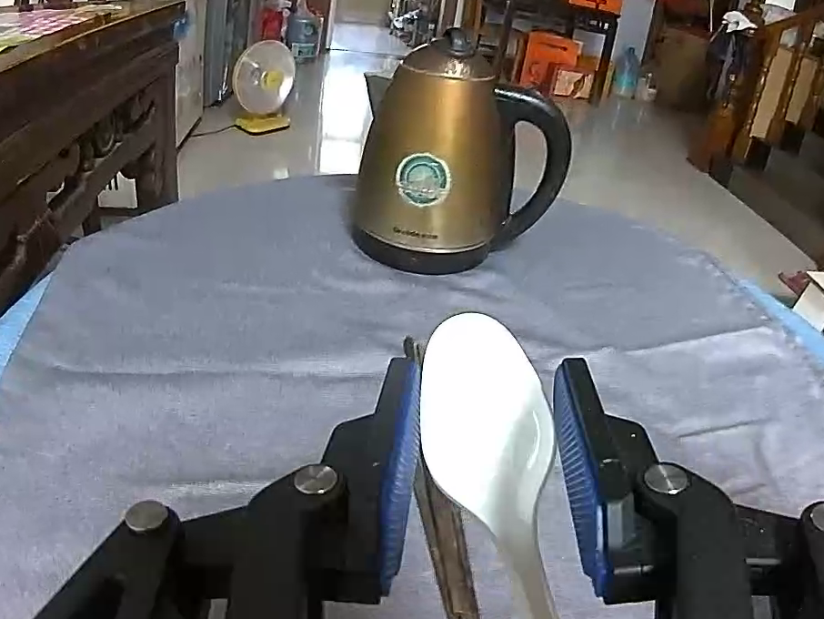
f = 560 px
1. I need the bronze kettle at the grey cloth at (191, 356). Do I move it left or right in the picture?
[A] left
[B] right
[A]
2. Vertically in the frame, which direction is the bronze kettle from the grey cloth at (191, 356): down or up?
[A] down
[B] up
[B]
3. Does the width of the bronze kettle fall short of 30 centimetres?
[A] Yes
[B] No
[A]
